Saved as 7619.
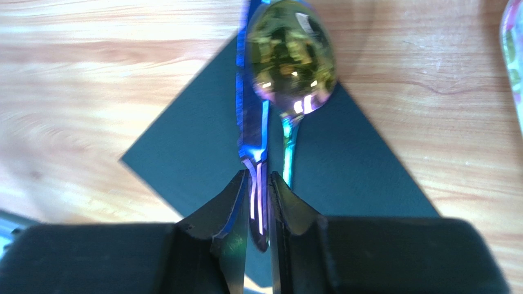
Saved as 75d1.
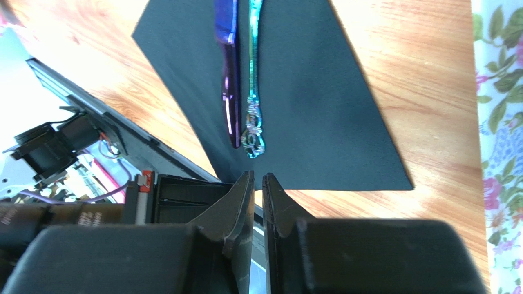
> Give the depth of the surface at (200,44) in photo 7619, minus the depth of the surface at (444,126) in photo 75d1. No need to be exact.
1 inch
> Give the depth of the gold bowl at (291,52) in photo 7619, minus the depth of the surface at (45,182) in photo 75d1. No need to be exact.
-14 inches
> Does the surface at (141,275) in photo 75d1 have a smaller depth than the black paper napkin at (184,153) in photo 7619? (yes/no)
Yes
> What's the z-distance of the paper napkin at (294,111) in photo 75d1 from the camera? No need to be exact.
7 inches
